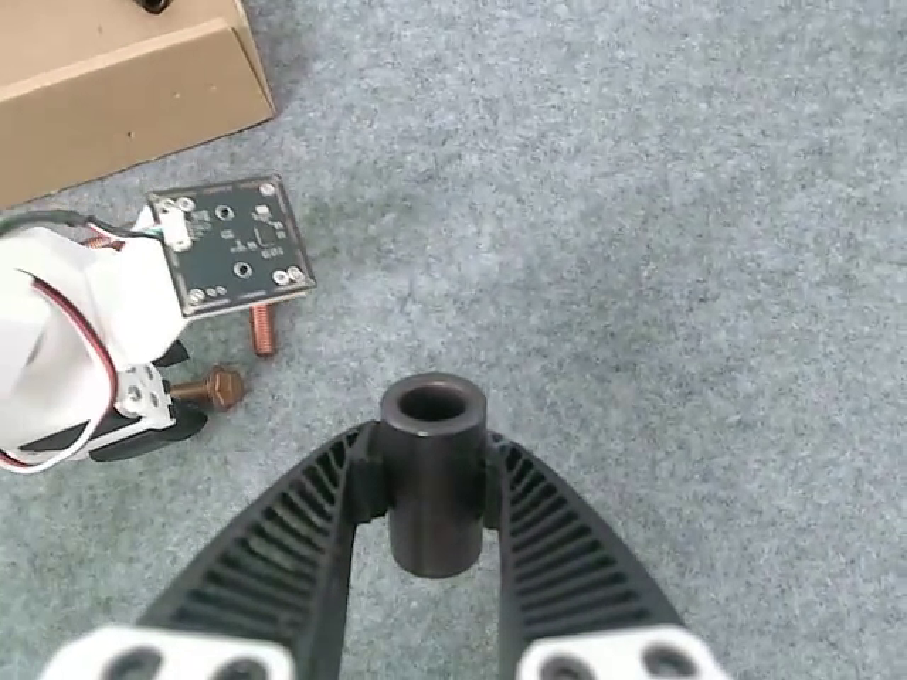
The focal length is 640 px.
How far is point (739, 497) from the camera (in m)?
0.287
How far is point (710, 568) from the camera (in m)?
0.279
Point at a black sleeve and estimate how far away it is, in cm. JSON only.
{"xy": [430, 513], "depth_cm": 12.4}
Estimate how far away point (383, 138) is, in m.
0.334
